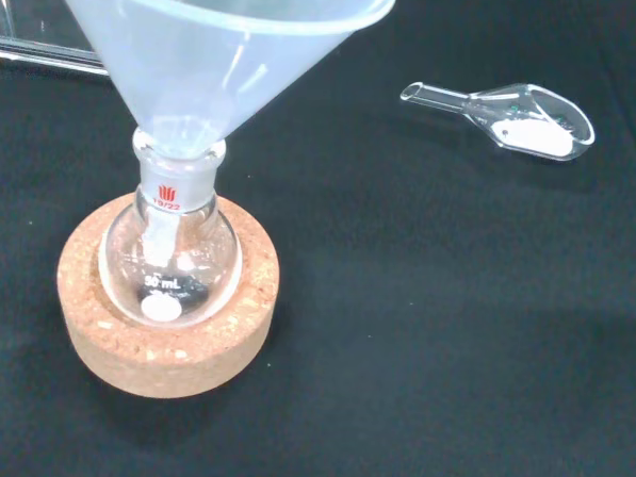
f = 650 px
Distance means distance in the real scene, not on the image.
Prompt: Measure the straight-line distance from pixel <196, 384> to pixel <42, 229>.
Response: 0.094 meters.

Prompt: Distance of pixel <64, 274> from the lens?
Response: 0.213 meters.

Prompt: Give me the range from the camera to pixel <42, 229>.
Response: 0.256 meters.

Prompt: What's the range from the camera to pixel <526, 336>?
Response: 0.262 meters.

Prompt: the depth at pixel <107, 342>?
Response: 0.199 meters.

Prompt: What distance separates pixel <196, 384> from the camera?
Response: 0.216 meters.

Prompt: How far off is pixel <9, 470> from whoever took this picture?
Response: 0.202 meters.

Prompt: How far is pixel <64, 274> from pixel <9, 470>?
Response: 0.062 meters.

